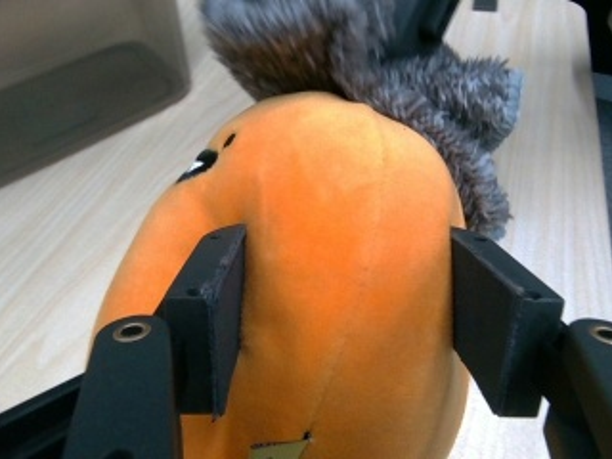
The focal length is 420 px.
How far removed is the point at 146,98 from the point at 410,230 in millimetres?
271

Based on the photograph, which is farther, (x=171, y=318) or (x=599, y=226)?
(x=599, y=226)

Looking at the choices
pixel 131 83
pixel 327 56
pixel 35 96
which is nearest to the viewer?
pixel 327 56

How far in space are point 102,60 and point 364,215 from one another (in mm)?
250

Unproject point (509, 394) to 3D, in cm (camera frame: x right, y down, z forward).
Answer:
(3.5, 2.8, 7.1)

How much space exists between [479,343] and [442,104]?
75 millimetres

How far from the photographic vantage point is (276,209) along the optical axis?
87mm

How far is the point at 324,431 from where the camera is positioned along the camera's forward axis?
7.2 centimetres

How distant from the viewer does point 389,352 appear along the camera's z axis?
0.246ft

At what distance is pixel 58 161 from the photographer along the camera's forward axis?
0.927ft

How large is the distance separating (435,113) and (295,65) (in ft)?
0.141

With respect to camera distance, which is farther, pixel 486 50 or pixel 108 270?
pixel 486 50

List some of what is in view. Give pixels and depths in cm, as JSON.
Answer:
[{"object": "orange plush toy", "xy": [331, 249], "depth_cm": 8.0}]

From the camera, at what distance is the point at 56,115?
0.263 metres

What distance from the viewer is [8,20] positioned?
21.6 centimetres

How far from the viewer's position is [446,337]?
82mm

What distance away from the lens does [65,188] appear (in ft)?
0.873

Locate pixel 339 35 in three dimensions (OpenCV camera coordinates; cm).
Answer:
(0.9, -5.0, 10.6)
